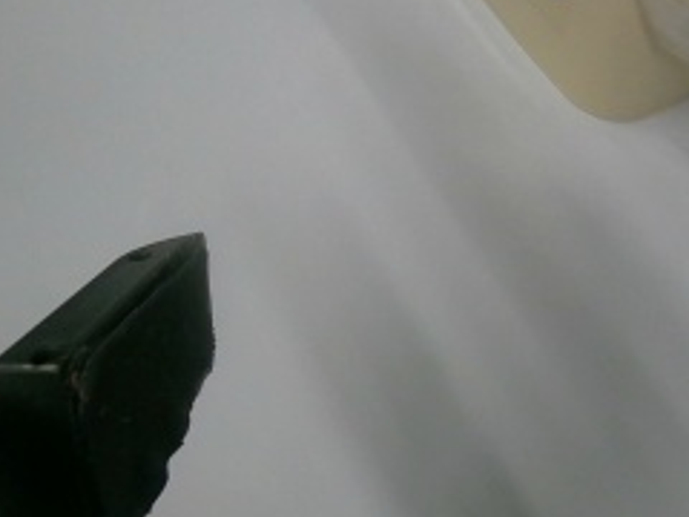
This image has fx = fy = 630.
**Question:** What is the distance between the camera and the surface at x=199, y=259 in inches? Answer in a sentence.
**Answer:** From the lens, the surface at x=199, y=259 is about 3.6 inches away.

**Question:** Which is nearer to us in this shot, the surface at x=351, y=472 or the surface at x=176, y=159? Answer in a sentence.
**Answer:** Of the surface at x=351, y=472 and the surface at x=176, y=159, the one in front from the camera's view is the surface at x=351, y=472.

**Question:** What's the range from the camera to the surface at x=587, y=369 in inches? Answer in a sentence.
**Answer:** The distance from the camera to the surface at x=587, y=369 is 8.2 inches.

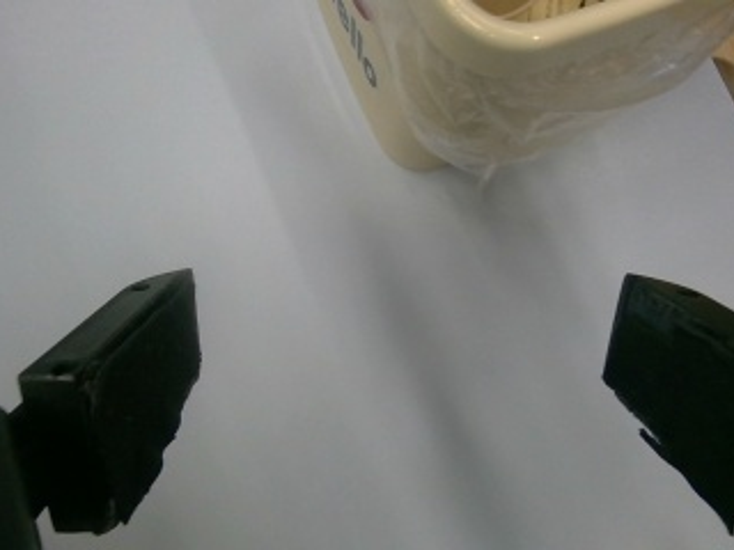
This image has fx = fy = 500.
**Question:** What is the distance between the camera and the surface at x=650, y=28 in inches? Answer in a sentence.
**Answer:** From the lens, the surface at x=650, y=28 is about 6.4 inches away.

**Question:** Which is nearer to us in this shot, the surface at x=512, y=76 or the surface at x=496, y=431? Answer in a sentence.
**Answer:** Of the surface at x=512, y=76 and the surface at x=496, y=431, the one in front from the camera's view is the surface at x=512, y=76.

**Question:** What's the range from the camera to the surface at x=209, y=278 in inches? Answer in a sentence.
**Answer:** The distance from the camera to the surface at x=209, y=278 is 10.8 inches.

